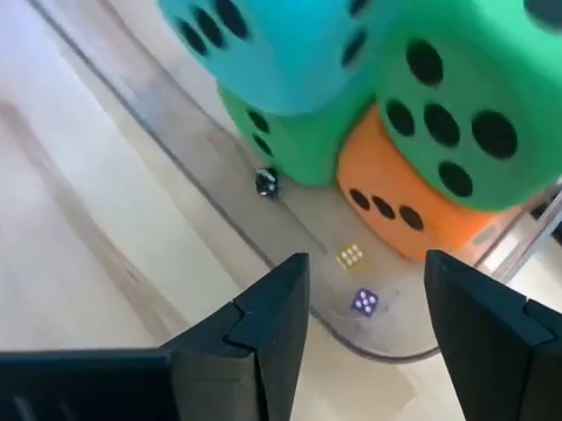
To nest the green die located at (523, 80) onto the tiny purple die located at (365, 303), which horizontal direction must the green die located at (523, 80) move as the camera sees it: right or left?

Left.

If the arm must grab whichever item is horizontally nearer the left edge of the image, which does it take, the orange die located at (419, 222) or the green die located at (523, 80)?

The orange die.

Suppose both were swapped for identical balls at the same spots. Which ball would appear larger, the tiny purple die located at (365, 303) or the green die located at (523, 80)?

The green die.

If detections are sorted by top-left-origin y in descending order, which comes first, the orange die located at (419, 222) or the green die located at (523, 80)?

The orange die.

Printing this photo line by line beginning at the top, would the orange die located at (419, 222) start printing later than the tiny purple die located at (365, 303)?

No.

